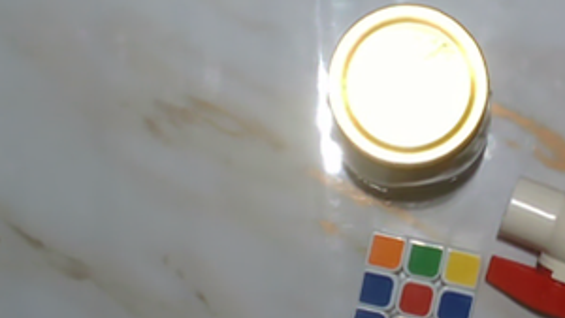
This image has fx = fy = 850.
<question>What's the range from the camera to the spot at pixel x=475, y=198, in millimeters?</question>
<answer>445 mm</answer>
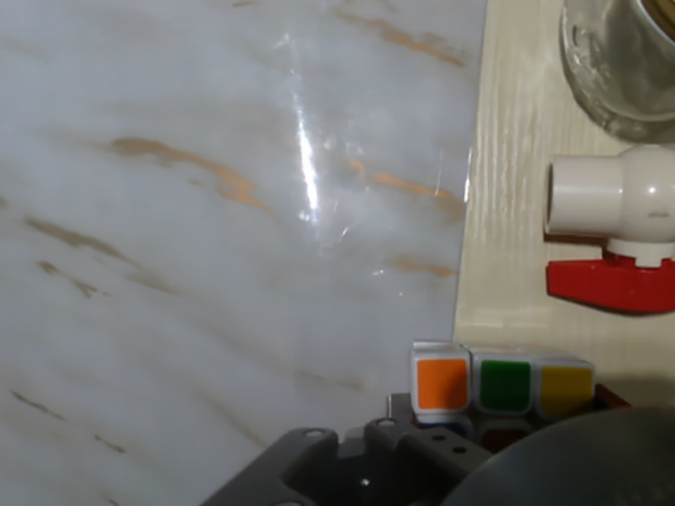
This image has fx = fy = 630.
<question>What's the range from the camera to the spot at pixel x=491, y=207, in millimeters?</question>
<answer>274 mm</answer>
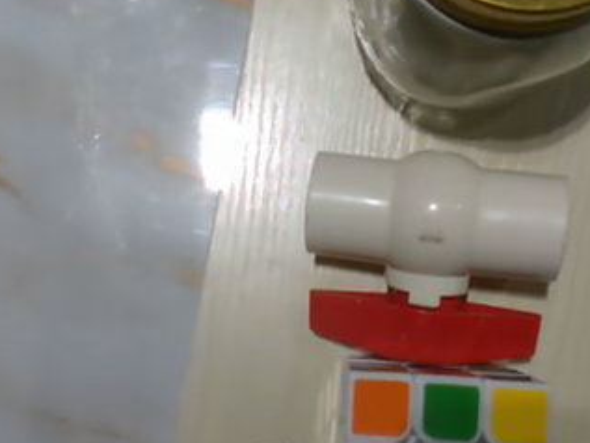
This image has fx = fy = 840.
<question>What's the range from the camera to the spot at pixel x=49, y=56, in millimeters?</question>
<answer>423 mm</answer>
